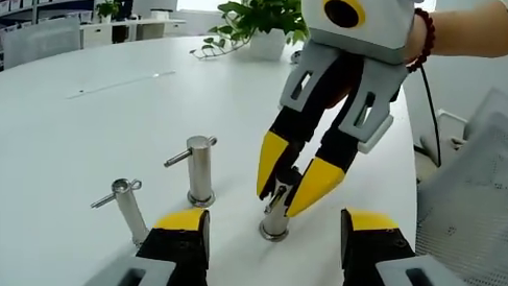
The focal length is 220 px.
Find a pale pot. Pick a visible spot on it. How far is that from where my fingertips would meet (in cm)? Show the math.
Where the fingertips would meet: pixel (277, 218), depth ≈ 11.6 cm
Pale pot: pixel (267, 46), depth ≈ 78.9 cm
Ahead = object depth - fingertip depth = 78.9 - 11.6 = 67.3 cm
Right of the fingertips ≈ -1.7 cm
Down from the fingertips ≈ -31.1 cm
Straight-line distance = √(ahead² + right² + down²) = √(67.3² + (-1.7)² + (-31.1)²) = 74.2 cm
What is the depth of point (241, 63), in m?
0.731
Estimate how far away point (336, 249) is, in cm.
15.9
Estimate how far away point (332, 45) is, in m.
0.156
